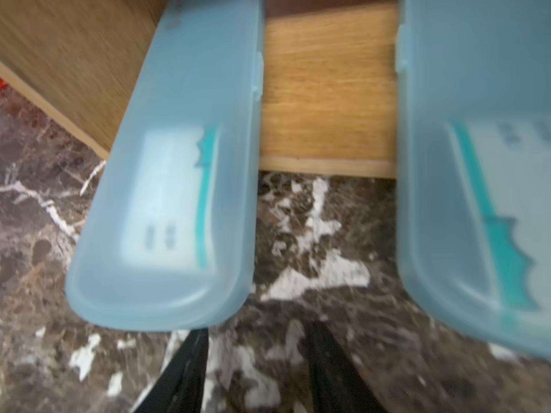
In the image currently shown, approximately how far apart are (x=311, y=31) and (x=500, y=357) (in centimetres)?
17.6

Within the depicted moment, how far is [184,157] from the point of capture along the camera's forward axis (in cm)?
9.6

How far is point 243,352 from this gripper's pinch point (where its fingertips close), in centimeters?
1.4

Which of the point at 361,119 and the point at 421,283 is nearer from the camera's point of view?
the point at 421,283

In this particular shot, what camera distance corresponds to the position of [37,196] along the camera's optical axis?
162 mm

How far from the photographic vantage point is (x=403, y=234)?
0.269ft

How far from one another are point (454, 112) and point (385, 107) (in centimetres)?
3.3

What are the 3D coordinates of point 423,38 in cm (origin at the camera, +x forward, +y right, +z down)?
(11.1, 6.5, -7.0)

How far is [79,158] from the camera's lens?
0.172m

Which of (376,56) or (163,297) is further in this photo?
(376,56)

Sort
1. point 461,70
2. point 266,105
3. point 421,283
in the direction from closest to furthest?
1. point 421,283
2. point 461,70
3. point 266,105

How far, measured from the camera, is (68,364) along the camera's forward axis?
10.9 centimetres

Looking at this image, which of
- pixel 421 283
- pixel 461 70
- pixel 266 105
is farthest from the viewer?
pixel 266 105

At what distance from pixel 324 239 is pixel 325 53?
103 millimetres

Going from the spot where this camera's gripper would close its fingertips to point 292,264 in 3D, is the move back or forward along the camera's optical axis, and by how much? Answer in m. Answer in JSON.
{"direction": "forward", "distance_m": 0.021}

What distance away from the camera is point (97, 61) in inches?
4.84

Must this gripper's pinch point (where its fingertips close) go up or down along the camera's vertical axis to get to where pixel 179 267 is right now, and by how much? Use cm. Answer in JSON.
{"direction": "up", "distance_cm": 3.1}

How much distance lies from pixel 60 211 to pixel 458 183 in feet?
0.740

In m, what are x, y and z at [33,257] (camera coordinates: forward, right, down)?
(0.140, -0.163, 0.032)

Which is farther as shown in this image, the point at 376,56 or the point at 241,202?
the point at 376,56

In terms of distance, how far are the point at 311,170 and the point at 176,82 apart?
3.26 inches

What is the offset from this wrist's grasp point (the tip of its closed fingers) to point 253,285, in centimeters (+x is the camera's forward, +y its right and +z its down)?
(1.9, -0.2, -1.4)

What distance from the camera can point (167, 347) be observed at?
0.107 metres

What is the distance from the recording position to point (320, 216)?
0.406 ft

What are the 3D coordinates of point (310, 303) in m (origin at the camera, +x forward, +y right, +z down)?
(0.108, 0.015, 0.041)

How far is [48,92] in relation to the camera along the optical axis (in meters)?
0.101
